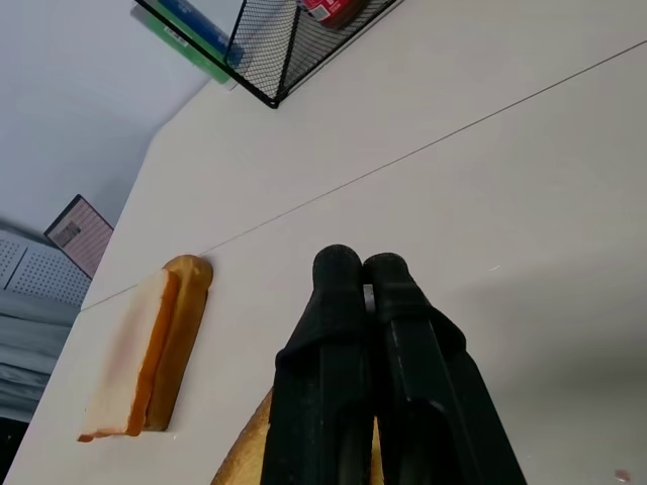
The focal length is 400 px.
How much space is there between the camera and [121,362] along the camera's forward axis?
0.310 metres

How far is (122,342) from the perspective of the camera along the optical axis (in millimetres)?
327

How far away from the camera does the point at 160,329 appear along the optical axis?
11.44 inches

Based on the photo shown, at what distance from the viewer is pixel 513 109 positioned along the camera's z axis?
0.183 meters

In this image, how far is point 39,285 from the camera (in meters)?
1.226

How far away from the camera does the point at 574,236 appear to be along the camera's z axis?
14.1cm

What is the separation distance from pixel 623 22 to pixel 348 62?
19.6 centimetres

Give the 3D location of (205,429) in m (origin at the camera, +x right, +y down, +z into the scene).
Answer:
(-0.070, 0.117, 0.245)

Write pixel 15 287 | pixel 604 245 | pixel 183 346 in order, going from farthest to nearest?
1. pixel 15 287
2. pixel 183 346
3. pixel 604 245

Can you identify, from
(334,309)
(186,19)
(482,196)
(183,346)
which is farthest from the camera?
(186,19)

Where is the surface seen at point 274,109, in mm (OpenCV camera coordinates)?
(-42, -129, 384)

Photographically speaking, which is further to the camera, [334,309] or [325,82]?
[325,82]

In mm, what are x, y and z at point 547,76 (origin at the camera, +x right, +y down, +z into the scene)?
(103, -75, 177)

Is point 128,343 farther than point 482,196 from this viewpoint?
Yes

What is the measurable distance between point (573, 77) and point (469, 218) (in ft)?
0.242

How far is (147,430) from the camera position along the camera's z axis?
0.883ft

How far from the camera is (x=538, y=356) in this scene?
0.441ft

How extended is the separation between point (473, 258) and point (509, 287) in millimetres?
20

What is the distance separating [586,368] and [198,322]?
0.255 meters

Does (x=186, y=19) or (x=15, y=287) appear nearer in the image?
(x=186, y=19)

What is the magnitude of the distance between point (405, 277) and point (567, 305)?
8.2 cm

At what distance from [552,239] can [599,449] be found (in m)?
0.069

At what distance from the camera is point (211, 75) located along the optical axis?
0.499m
